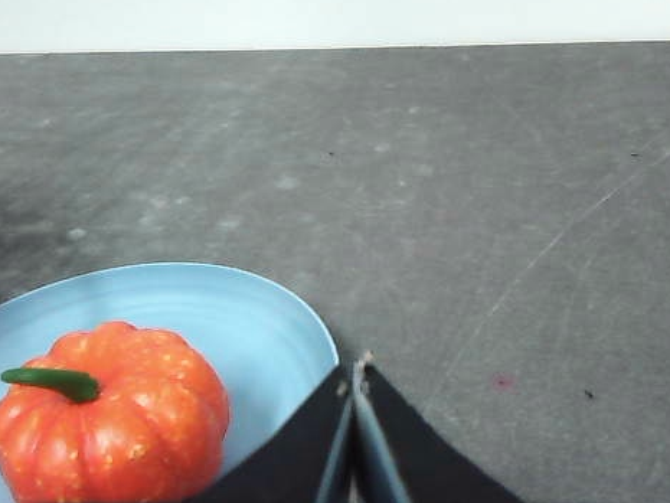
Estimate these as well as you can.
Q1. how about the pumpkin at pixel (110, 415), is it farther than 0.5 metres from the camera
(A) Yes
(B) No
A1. (B) No

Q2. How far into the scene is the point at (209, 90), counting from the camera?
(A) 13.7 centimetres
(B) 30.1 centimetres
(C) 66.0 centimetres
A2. (C) 66.0 centimetres

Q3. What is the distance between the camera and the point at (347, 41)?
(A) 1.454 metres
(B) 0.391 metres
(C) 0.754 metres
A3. (C) 0.754 metres

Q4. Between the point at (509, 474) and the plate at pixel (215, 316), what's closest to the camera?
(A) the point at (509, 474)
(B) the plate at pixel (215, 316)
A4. (A) the point at (509, 474)

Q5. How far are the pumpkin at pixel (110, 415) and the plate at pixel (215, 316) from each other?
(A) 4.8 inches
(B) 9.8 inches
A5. (A) 4.8 inches

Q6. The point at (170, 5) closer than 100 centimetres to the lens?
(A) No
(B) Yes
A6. (B) Yes

